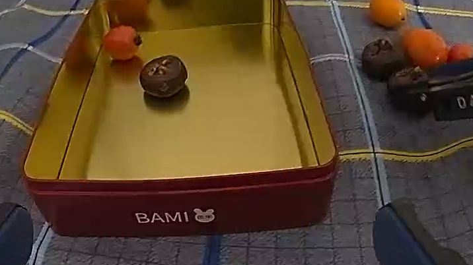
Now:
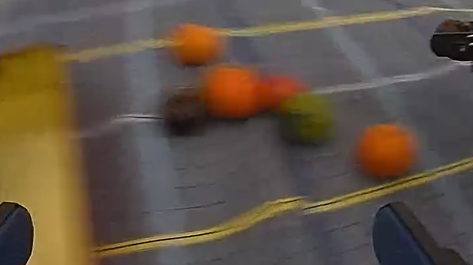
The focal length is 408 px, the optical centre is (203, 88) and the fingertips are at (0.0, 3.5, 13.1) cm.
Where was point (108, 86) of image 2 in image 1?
[306, 30]
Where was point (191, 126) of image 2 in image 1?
[388, 71]
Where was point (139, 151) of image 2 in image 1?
[341, 84]
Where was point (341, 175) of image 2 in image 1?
out of view
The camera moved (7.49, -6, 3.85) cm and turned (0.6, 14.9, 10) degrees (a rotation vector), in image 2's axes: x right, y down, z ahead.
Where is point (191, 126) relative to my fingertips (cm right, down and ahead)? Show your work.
Match in image 1: (388, 71)
Lens distortion: too large to triangulate
Depth by eye ~ 30.8 cm
Right of the camera = (x - centre x) * depth / focal length = (191 - 203) * 30.8 / 408 = -0.9 cm
Down from the camera = (y - centre y) * depth / focal length = (126 - 88) * 30.8 / 408 = 2.9 cm
From the fingertips = (right, down, depth) - fingertips = (-0.9, 2.9, 30.8) - (0.0, 3.5, 13.1) = (-0.9, -0.6, 17.7) cm
Between the fingers? no
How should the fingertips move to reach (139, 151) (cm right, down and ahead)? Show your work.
Match in image 1: (341, 84)
Lens distortion: too large to triangulate
Depth by eye ~ 29.8 cm
Right of the camera ~ -4.8 cm
Down from the camera ~ 4.7 cm
From the fingertips = (right, down, depth) - fingertips = (-4.8, 4.7, 29.8) - (0.0, 3.5, 13.1) = (-4.8, 1.2, 16.7) cm
Between the fingers? no
